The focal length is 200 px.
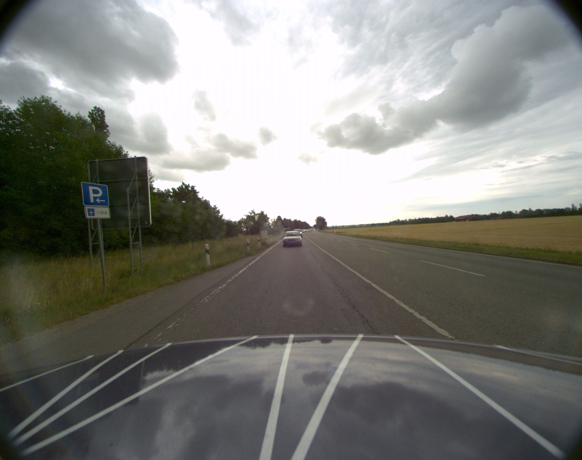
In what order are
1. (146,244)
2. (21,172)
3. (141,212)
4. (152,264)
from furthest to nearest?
1. (146,244)
2. (21,172)
3. (152,264)
4. (141,212)

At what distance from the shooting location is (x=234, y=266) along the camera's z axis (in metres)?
10.2

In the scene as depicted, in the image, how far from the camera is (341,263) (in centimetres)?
950

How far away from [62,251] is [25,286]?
8329 mm

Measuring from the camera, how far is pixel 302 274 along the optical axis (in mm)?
7598

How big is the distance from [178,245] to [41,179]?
9.81 meters

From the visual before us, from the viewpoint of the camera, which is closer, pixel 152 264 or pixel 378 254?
pixel 152 264

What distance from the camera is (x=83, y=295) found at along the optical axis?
5570 millimetres

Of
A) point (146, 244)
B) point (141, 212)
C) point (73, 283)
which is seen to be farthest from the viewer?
point (146, 244)

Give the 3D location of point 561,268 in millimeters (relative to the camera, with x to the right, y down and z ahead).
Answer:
(9466, 1265, 7184)

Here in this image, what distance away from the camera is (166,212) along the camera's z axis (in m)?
22.1

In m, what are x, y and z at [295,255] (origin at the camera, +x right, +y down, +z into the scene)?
(0.22, 1.48, 13.35)

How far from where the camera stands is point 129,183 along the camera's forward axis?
8173 millimetres

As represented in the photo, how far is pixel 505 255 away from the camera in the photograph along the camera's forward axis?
9625 millimetres

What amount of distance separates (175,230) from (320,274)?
2005 cm

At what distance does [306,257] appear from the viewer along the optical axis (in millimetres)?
11783

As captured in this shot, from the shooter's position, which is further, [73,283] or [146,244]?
[146,244]

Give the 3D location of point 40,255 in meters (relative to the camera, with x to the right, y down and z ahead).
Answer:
(-15.20, 1.40, 12.36)

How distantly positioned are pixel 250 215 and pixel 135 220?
66081mm

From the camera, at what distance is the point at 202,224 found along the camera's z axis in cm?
2592

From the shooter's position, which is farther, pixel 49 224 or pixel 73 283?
pixel 49 224

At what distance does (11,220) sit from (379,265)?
1776 cm

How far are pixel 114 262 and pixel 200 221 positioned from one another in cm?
1481
